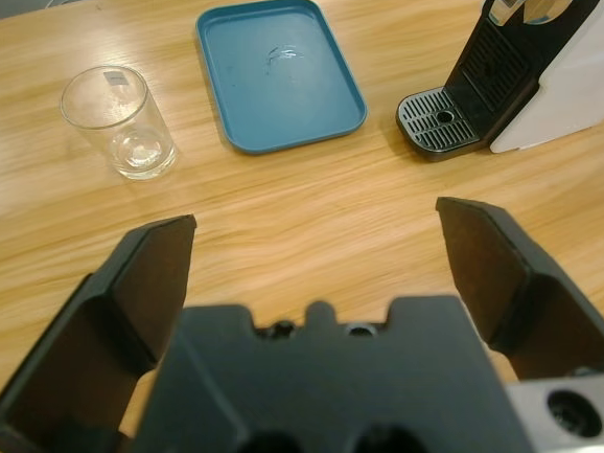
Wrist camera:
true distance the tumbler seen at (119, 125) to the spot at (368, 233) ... 24 cm
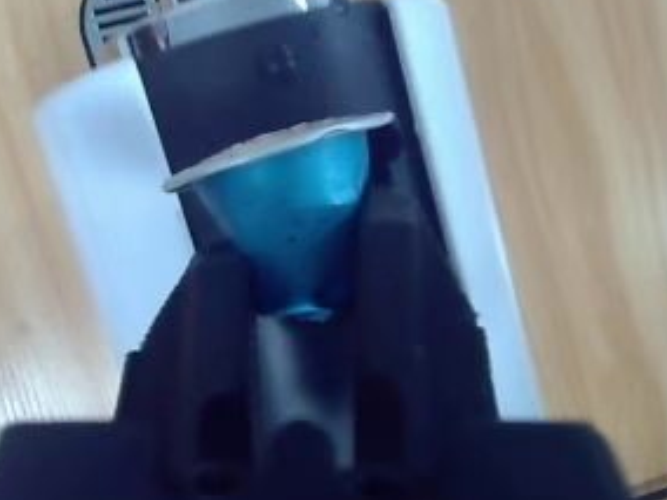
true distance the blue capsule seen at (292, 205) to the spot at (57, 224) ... 26 cm
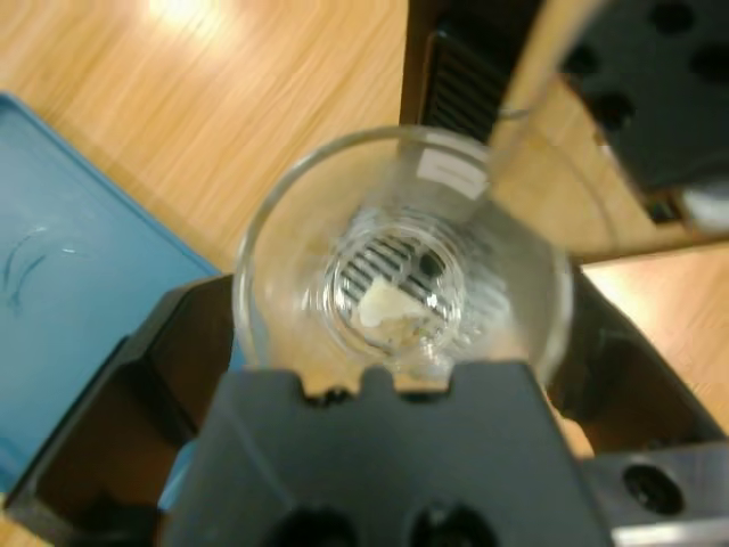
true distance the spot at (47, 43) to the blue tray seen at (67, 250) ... 12 cm
